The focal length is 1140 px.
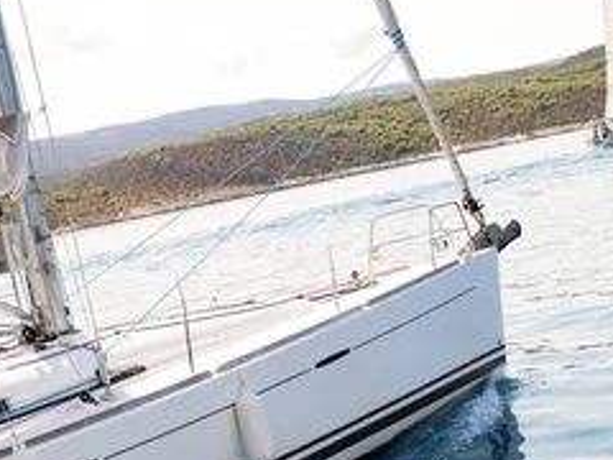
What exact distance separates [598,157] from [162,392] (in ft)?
162

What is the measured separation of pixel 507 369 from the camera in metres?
12.9

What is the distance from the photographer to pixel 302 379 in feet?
29.4

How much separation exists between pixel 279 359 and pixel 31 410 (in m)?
1.91

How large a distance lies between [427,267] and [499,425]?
1875 millimetres

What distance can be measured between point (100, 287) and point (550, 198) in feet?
49.9

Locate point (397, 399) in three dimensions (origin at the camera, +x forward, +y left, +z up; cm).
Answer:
(1003, -81, -151)

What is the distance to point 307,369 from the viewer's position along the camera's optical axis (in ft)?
29.6

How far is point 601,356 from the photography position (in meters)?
12.5

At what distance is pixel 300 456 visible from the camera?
8.96m

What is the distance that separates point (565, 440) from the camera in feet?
31.1

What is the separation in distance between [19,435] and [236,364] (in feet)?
5.85

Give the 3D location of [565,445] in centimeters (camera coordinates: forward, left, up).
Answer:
(933, -216, -180)

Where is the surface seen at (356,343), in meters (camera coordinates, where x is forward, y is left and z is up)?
(9.53, -0.42, -0.96)

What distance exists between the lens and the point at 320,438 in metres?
9.16

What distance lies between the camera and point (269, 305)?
1174cm

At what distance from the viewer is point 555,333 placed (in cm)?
1440
